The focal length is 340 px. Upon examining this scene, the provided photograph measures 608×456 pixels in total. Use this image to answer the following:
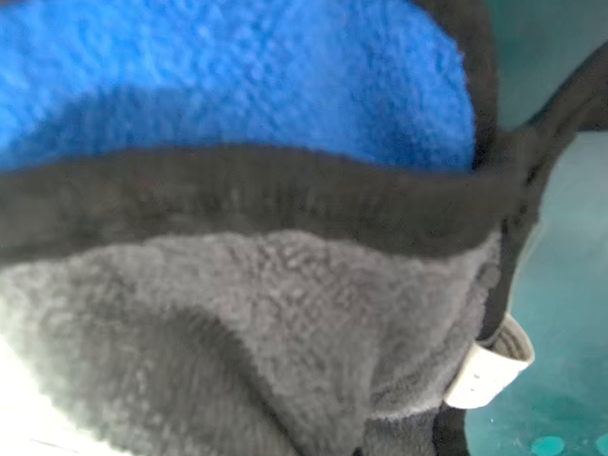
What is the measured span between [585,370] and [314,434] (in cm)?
14.4

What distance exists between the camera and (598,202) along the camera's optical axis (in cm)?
11.6

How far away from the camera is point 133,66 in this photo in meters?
0.05

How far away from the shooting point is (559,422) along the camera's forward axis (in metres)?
0.17

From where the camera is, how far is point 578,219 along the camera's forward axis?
12.0 cm

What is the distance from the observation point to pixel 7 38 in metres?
0.05

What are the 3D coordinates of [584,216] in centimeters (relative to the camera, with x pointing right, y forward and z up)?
(9.7, 11.9, 0.4)

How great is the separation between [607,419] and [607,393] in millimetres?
17

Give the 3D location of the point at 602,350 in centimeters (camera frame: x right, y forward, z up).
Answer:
(12.4, 14.4, -4.8)

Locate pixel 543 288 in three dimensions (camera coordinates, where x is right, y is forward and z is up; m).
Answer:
(0.094, 0.135, -0.022)

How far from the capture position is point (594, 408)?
159mm

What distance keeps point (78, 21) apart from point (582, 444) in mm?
247

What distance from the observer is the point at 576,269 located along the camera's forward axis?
0.13 metres

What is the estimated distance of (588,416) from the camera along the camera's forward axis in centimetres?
16.2

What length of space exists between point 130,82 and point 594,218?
0.14m

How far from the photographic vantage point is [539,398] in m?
0.16

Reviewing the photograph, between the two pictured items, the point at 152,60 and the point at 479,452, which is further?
the point at 479,452
